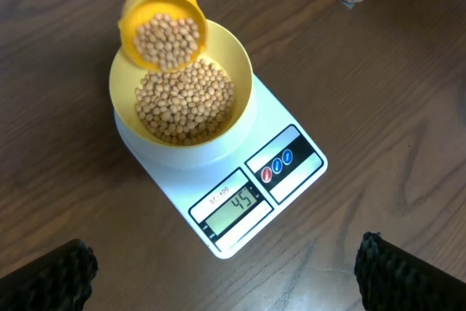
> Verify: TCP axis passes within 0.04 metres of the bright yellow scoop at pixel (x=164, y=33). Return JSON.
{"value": false}
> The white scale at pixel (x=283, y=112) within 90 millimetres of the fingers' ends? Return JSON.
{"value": false}
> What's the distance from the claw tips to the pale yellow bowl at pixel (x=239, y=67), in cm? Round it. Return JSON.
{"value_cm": 19}
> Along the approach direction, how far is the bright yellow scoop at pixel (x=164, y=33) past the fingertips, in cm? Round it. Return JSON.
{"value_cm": 19}
